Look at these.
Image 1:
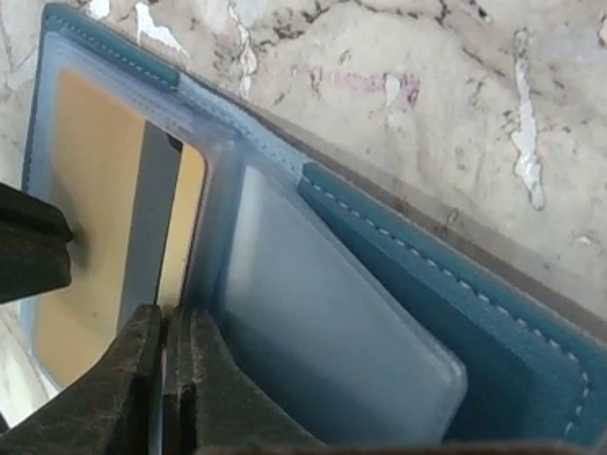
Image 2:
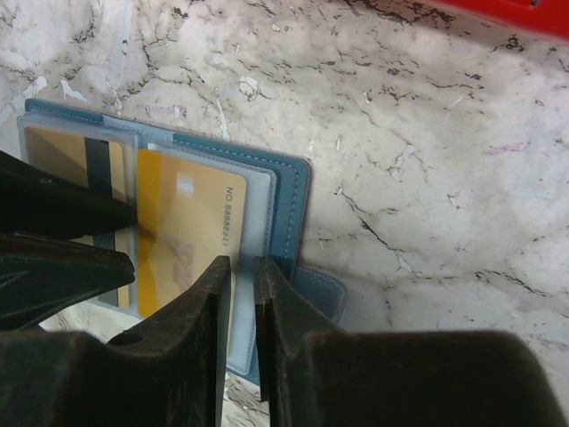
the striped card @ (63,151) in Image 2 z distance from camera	17.5 cm.
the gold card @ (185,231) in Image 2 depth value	16.2 cm.
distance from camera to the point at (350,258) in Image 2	13.9 cm.
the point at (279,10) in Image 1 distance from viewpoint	12.7 cm.
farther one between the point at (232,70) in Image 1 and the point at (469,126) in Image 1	The point at (232,70) in Image 1.
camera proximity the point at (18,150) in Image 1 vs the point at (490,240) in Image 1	The point at (490,240) in Image 1.
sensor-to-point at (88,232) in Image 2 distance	16.7 cm.
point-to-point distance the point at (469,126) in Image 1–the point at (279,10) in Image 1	4.2 cm.
